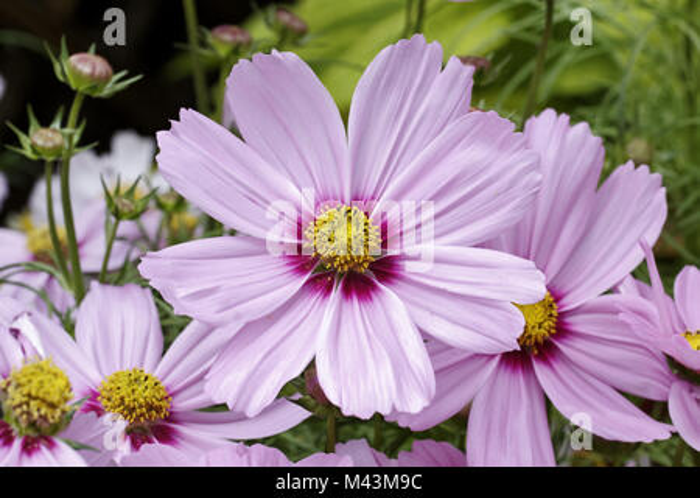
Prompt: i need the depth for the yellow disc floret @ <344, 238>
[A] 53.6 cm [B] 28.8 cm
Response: B

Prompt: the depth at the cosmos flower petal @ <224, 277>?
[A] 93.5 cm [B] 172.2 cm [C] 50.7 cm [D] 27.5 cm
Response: D

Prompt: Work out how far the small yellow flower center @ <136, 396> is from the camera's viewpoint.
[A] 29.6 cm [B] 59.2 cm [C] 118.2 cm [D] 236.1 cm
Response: A

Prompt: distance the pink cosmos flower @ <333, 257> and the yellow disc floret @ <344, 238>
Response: 0.6 cm

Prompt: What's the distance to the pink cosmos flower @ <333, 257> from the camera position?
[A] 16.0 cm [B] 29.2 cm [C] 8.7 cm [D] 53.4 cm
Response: B

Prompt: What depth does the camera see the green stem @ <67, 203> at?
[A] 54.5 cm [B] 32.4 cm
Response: B

